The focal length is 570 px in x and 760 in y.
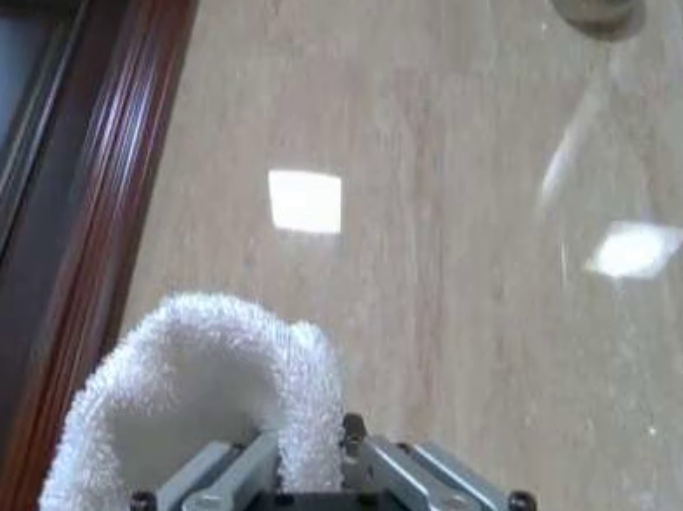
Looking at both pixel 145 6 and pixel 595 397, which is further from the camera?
pixel 145 6

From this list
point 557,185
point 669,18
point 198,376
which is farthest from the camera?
point 669,18

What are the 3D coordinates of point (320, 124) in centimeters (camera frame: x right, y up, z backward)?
(-2.0, 8.9, -50.8)

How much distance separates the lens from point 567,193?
49.7 centimetres

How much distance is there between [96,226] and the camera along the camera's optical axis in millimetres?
438

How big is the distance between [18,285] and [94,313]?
0.192 metres

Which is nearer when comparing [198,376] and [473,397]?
[198,376]

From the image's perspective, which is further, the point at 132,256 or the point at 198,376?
the point at 132,256

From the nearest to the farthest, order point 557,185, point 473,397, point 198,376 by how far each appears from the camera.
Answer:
point 198,376 < point 473,397 < point 557,185

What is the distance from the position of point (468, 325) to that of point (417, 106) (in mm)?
163

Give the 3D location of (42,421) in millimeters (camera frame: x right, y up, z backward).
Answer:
(-214, -89, -381)

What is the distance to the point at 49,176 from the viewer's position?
1.927 ft

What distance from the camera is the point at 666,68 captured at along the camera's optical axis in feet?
1.810

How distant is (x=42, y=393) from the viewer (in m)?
0.388

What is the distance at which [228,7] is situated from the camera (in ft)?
1.817

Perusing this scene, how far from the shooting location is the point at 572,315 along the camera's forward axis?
0.459 meters

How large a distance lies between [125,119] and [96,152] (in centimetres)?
3.4

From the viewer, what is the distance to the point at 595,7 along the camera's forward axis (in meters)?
0.555

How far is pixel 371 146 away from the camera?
1.652ft

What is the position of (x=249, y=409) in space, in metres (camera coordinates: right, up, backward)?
(-0.032, -0.040, -0.192)

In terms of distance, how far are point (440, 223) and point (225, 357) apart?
319 mm

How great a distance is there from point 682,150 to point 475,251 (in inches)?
8.00

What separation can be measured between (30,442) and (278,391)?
28.1 cm
